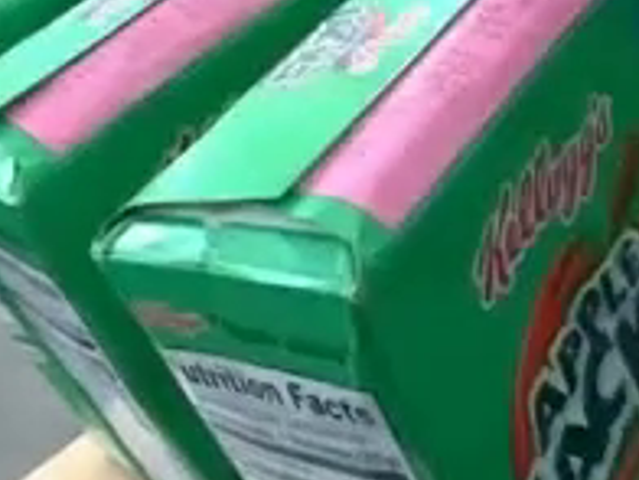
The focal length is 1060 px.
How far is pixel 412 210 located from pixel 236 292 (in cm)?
2.0

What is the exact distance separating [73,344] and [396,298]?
87mm

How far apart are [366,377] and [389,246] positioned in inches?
0.53

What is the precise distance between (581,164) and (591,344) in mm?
24

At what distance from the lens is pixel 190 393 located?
135 mm

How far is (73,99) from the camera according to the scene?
157mm

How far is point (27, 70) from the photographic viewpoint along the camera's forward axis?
16.4 cm

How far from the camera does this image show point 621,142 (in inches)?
5.39

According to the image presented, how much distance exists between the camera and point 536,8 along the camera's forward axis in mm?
126

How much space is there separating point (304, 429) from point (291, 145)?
0.032 m

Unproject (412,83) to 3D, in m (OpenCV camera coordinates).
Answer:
(0.011, -0.017, 0.120)

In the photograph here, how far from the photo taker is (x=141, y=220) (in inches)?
4.83

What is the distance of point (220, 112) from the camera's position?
0.164 meters

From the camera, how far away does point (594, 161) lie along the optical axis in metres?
0.133

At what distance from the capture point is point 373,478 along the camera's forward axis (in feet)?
0.394

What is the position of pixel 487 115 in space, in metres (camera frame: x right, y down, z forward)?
(0.019, -0.013, 0.117)

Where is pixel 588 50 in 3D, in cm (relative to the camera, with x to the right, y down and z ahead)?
(3.3, -2.3, 12.9)

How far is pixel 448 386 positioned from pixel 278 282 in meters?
0.023
